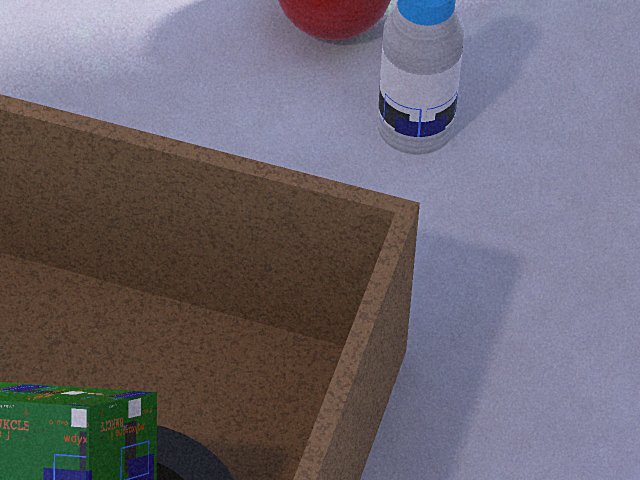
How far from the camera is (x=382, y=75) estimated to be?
1.110 metres

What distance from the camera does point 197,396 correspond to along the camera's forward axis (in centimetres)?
103.2

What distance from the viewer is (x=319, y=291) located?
102.3cm

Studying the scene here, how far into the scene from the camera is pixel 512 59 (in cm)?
118.3

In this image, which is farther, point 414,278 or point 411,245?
point 414,278

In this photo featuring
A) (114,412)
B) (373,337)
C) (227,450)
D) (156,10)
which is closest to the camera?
(114,412)

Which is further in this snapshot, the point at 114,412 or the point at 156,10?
the point at 156,10

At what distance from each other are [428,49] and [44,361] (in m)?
0.254

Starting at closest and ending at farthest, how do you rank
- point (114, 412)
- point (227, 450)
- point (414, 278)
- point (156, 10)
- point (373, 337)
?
1. point (114, 412)
2. point (373, 337)
3. point (227, 450)
4. point (414, 278)
5. point (156, 10)

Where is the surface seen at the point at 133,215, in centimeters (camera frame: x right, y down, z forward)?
(-9.2, -1.2, 102.3)

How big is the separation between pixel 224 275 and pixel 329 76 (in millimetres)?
181

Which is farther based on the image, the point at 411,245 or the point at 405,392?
the point at 405,392

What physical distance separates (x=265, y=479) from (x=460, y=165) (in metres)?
0.228

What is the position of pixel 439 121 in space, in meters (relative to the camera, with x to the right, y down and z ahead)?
(0.064, -0.064, 1.120)

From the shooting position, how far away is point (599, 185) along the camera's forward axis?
1127 millimetres

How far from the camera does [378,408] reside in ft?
3.302

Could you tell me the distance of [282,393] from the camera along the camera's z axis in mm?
1034

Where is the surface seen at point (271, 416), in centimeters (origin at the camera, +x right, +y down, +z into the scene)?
(-2.4, 8.7, 102.6)

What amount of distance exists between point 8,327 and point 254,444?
0.144m

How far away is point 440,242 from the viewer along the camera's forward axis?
1100 mm

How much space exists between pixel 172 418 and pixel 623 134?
308mm

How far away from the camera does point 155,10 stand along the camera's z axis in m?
1.201

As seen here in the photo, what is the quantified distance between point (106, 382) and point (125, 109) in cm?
18.5
